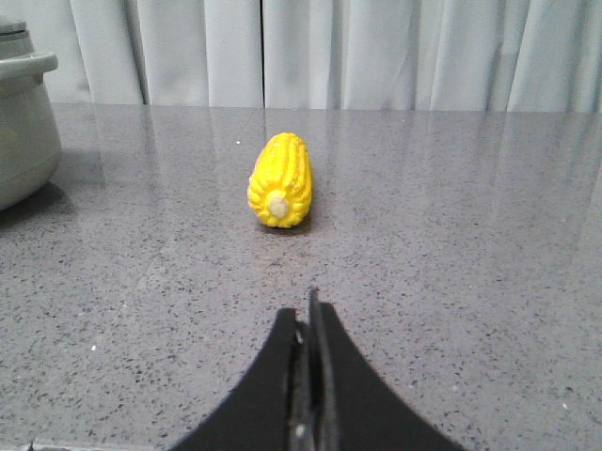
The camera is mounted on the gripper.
Want the pot handle at (32,63) farther from the image centre? Push it from which side, left or right?
1) right
2) left
1
If the pot handle at (32,63) were dragged vertically to the bottom of the photo, would the bottom-right quarter contain it?
1) no
2) yes
1
If a waterline drawn on the image rose steadily from its bottom edge, which of the pot handle at (32,63) or the corn at (278,193) would it reach first?
1) the corn
2) the pot handle
1
If the robot must leave behind whichever item appears nearer the bottom of the photo, which of the corn at (278,193) or the pot handle at (32,63) does it take?
1) the pot handle
2) the corn
1
